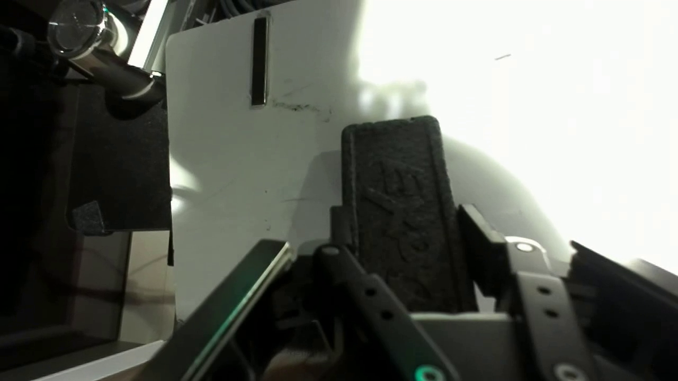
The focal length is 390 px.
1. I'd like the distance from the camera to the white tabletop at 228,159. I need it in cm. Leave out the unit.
25.2
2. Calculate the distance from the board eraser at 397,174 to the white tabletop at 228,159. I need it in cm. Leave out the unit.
12.9
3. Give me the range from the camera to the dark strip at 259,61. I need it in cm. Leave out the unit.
25.3
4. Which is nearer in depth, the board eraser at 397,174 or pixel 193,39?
board eraser at 397,174
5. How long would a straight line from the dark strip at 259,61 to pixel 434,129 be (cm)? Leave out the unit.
13.5
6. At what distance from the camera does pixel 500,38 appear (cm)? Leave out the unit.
21.2
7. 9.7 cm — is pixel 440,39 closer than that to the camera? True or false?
False
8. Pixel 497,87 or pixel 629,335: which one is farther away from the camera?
pixel 497,87
